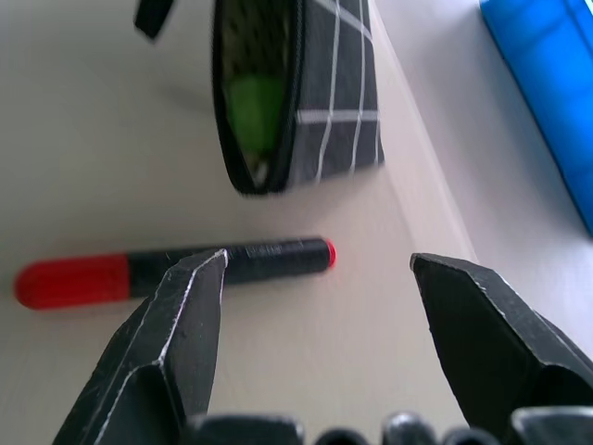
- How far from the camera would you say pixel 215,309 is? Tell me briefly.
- 0.084 metres.
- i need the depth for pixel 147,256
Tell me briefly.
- Approximately 0.139 metres.
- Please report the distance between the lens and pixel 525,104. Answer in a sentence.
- The camera is 0.384 metres from pixel 525,104.
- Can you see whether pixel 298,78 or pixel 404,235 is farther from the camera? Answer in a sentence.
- Pixel 404,235 is further.
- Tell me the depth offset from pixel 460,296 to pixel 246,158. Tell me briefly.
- 0.068 metres farther.
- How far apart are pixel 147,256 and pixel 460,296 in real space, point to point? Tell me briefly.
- About 0.110 metres, straight-line.
